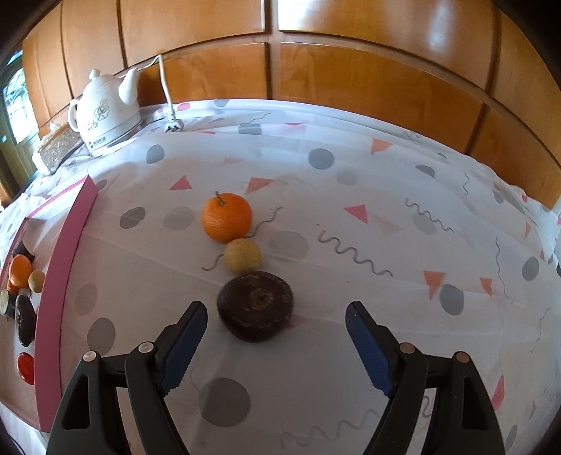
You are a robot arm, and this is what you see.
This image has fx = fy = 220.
- Point to a dark round fruit, then give the depth in centimetres.
= (255, 306), 11.5 cm
- Where in the image can you see a tangerine?
= (226, 217)
- I need to know: is pixel (302, 268) nearer the camera than pixel (214, 308) is?
= No.
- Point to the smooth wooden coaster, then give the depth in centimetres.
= Not in view.
- distance from pixel (165, 341) to pixel (366, 201) in centimetres?
= 20.7
- Pixel (455, 235) or the yellow fruit: which one is farther away from the camera?
= pixel (455, 235)
